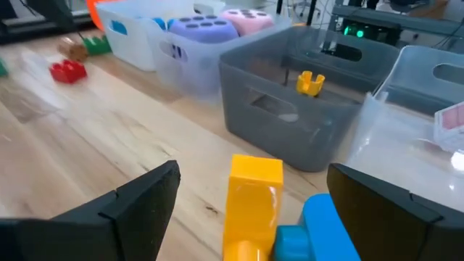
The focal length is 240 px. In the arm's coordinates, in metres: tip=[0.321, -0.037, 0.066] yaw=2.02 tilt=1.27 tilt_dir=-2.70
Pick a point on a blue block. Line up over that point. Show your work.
Blue block: at (315, 240)
Where the gripper would land: (247, 227)
Error right in the picture ≈ 0.042 m
Error up in the picture ≈ -0.003 m
Picture right, in the arm's axes = (cos(yaw), sin(yaw)) = (cos(2.02), sin(2.02)) = (-0.434, 0.901)
Picture up, in the arm's axes = (-sin(yaw), cos(yaw)) = (-0.901, -0.434)
Move = error right · picture right + error up · picture up = 0.042 · (-0.434, 0.901) + (-0.003) · (-0.901, -0.434) = (-0.016, 0.039) m
Target = tip + move = (0.321, -0.037) + (-0.016, 0.039) = (0.305, 0.002) m
Distance to move = √((-0.016)² + 0.039²) = 0.042 m
Already lined up (within 0.02 m)? 0.042 ≥ 0.02, so no
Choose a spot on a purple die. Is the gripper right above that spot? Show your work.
Purple die: at (206, 29)
Where the gripper would land: (247, 227)
Error right in the picture ≈ -0.040 m
Error up in the picture ≈ 0.225 m
Picture right, in the arm's axes = (cos(yaw), sin(yaw)) = (cos(2.02), sin(2.02)) = (-0.434, 0.901)
Picture up, in the arm's axes = (-sin(yaw), cos(yaw)) = (-0.901, -0.434)
Move = error right · picture right + error up · picture up = -0.040 · (-0.434, 0.901) + 0.225 · (-0.901, -0.434) = (-0.185, -0.134) m
Target = tip + move = (0.321, -0.037) + (-0.185, -0.134) = (0.136, -0.171) m
Distance to move = √((-0.185)² + (-0.134)²) = 0.228 m
Lined up (within 0.02 m)? 0.228 ≥ 0.02, so no
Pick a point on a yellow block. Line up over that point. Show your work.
Yellow block: at (257, 172)
Where the gripper would land: (247, 227)
Error right in the picture ≈ 0.006 m
Error up in the picture ≈ 0.021 m
Picture right, in the arm's axes = (cos(yaw), sin(yaw)) = (cos(2.02), sin(2.02)) = (-0.434, 0.901)
Picture up, in the arm's axes = (-sin(yaw), cos(yaw)) = (-0.901, -0.434)
Move = error right · picture right + error up · picture up = 0.006 · (-0.434, 0.901) + 0.021 · (-0.901, -0.434) = (-0.022, -0.004) m
Target = tip + move = (0.321, -0.037) + (-0.022, -0.004) = (0.299, -0.041) m
Distance to move = √((-0.022)² + (-0.004)²) = 0.022 m
Already lined up (within 0.02 m)? 0.022 ≥ 0.02, so no
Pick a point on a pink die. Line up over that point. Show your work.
Pink die: at (250, 21)
Where the gripper would land: (247, 227)
Error right in the picture ≈ 0.016 m
Error up in the picture ≈ 0.289 m
Picture right, in the arm's axes = (cos(yaw), sin(yaw)) = (cos(2.02), sin(2.02)) = (-0.434, 0.901)
Picture up, in the arm's axes = (-sin(yaw), cos(yaw)) = (-0.901, -0.434)
Move = error right · picture right + error up · picture up = 0.016 · (-0.434, 0.901) + 0.289 · (-0.901, -0.434) = (-0.267, -0.111) m
Target = tip + move = (0.321, -0.037) + (-0.267, -0.111) = (0.054, -0.148) m
Distance to move = √((-0.267)² + (-0.111)²) = 0.289 m
Already lined up (within 0.02 m)? 0.289 ≥ 0.02, so no
